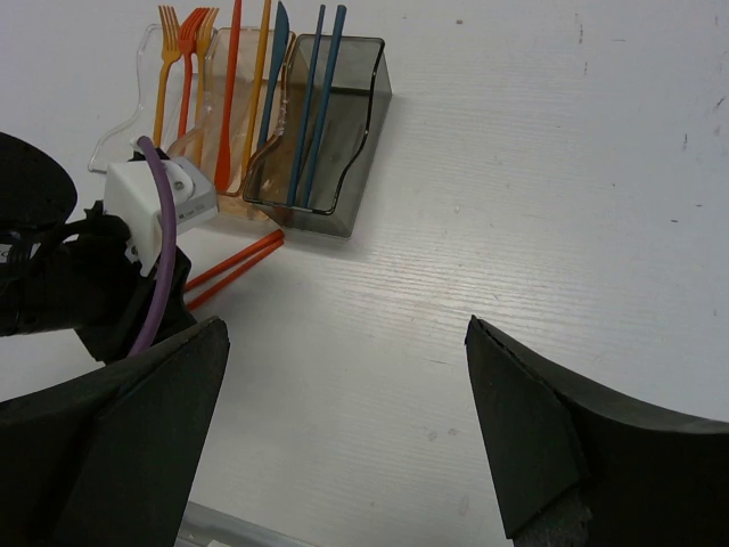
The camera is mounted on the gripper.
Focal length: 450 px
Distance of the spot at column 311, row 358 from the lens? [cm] approx. 37.1 cm
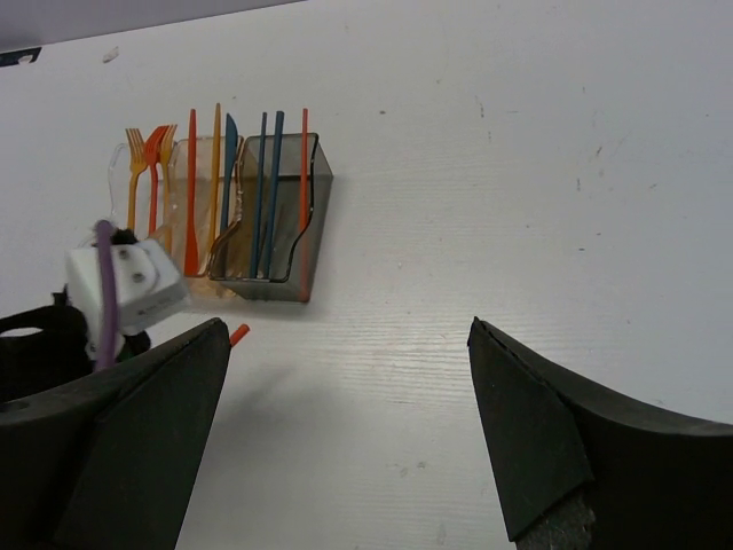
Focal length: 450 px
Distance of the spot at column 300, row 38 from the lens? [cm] approx. 59.2 cm
